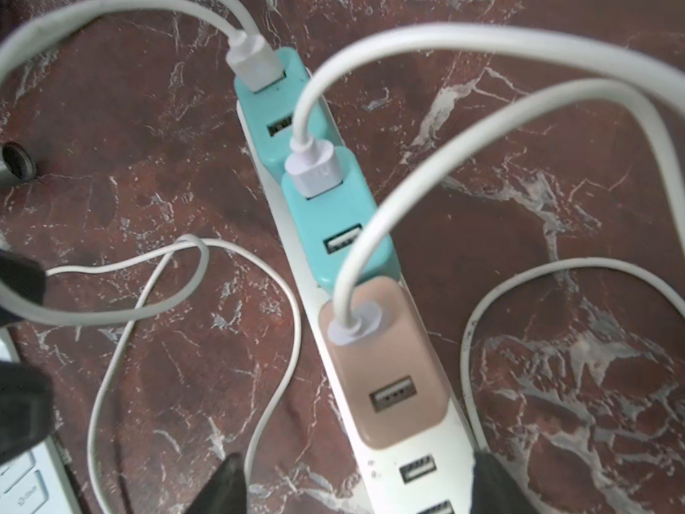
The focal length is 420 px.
How much further along its pointing direction must the tool tip go to reach the level of the plug at pixel (331,217) in millimetres?

Roughly 54 mm ahead of the tips.

Along the tool's up/down axis, how far is the plug at pixel (331,217) from the gripper's pointing line in millimetres?

36 mm up in the tool frame.

Sideways, where's the plug at pixel (331,217) compared to the fingertips in millimetres?

9 mm to the left.

